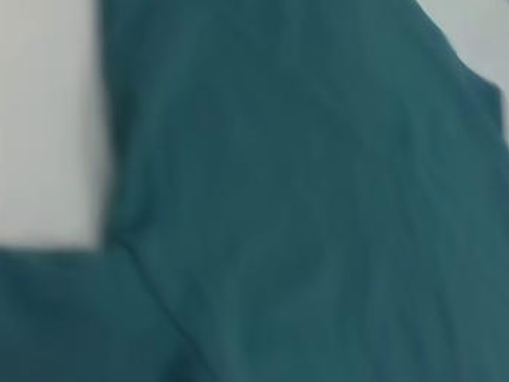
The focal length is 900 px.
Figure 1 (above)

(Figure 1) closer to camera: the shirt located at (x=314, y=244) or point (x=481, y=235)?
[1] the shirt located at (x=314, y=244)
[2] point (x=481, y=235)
1
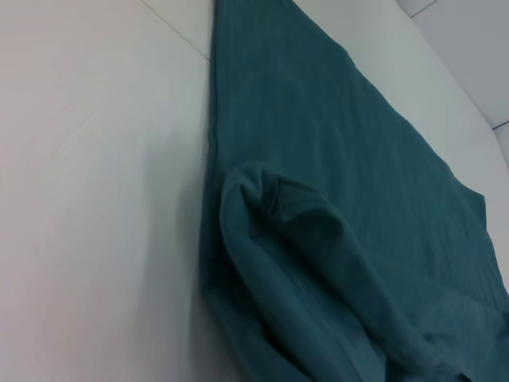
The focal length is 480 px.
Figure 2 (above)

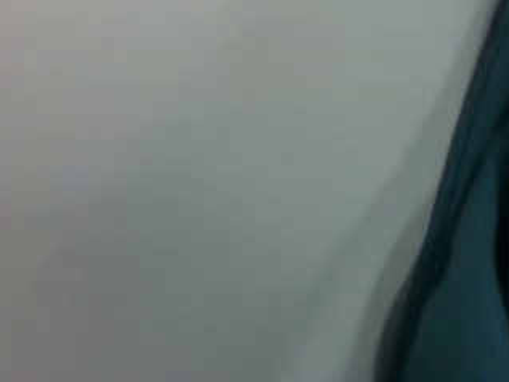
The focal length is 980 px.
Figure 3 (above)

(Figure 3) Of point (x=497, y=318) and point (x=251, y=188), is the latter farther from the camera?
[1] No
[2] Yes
1
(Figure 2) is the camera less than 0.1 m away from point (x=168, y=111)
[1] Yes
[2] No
2
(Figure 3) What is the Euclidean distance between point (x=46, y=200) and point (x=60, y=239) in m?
0.005 m.
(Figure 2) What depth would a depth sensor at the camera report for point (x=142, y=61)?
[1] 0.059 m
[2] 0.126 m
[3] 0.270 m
3
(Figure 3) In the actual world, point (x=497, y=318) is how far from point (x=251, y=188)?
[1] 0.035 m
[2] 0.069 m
2
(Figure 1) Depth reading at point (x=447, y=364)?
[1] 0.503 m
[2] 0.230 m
1
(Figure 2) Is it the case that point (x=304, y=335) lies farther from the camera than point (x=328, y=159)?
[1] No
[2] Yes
1
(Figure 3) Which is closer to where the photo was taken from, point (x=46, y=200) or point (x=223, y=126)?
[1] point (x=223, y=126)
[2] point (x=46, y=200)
2
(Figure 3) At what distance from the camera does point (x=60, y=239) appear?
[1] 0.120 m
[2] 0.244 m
1
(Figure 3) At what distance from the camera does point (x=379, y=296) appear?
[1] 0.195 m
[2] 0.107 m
1
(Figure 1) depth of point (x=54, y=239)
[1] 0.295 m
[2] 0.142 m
1
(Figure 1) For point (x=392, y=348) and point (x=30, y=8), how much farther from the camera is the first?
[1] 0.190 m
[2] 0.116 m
2
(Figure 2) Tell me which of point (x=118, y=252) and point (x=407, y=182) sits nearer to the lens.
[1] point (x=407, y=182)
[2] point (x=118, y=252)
2
